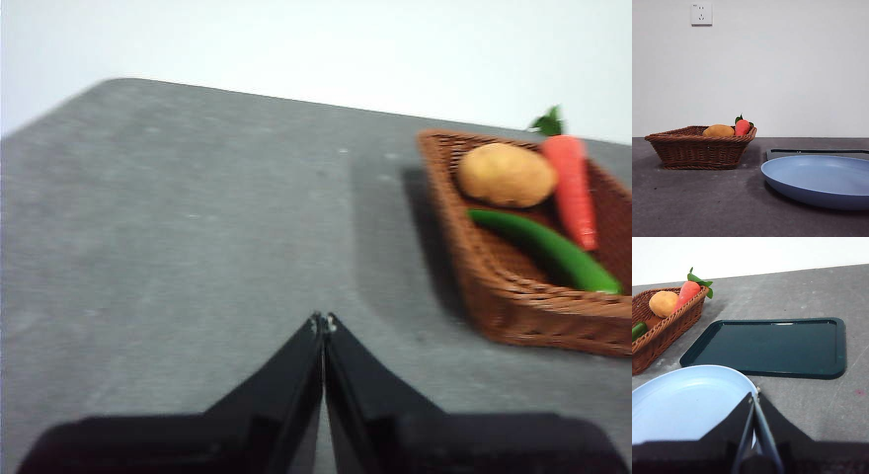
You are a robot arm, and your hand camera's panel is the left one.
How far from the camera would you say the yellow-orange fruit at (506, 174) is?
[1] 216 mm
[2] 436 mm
2
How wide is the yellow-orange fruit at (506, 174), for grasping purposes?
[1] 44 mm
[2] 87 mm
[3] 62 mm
3
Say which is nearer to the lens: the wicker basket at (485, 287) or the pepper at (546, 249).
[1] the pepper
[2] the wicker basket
2
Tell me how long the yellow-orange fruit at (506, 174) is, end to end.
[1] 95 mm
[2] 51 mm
1
